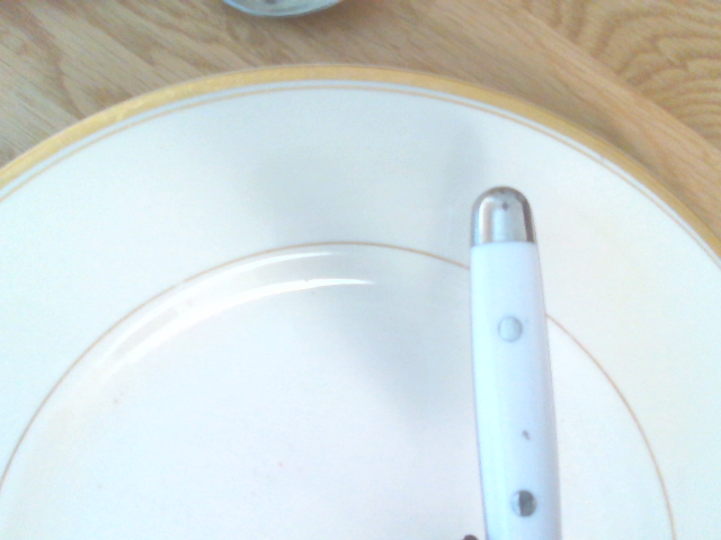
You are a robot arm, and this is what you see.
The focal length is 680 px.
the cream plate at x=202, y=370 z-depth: 18.4cm
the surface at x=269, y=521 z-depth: 18.4cm
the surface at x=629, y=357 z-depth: 18.2cm
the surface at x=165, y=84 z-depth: 19.1cm
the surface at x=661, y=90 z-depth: 20.6cm
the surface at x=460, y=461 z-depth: 18.7cm
